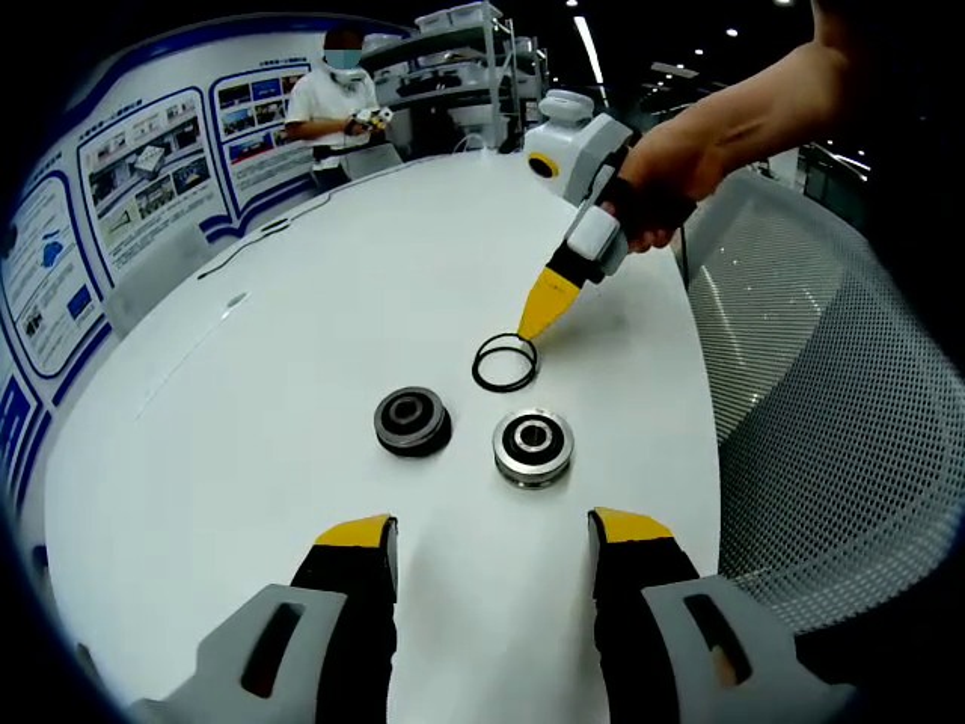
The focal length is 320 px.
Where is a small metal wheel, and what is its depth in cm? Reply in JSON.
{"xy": [531, 438], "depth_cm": 15.9}
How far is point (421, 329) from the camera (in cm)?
26.5
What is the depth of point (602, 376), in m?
0.210
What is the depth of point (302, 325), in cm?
29.4
